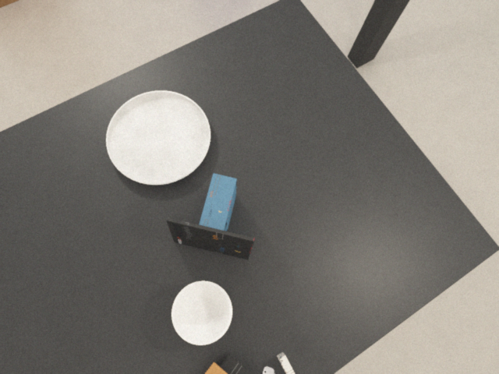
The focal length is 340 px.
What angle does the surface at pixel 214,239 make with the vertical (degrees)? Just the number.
10
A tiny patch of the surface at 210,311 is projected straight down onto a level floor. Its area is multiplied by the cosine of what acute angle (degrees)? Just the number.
0
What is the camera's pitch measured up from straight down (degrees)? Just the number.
17
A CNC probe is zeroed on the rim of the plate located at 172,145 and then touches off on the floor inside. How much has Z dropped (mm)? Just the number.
24
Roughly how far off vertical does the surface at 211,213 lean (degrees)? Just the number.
90
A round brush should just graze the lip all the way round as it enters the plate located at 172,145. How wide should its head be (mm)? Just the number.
239
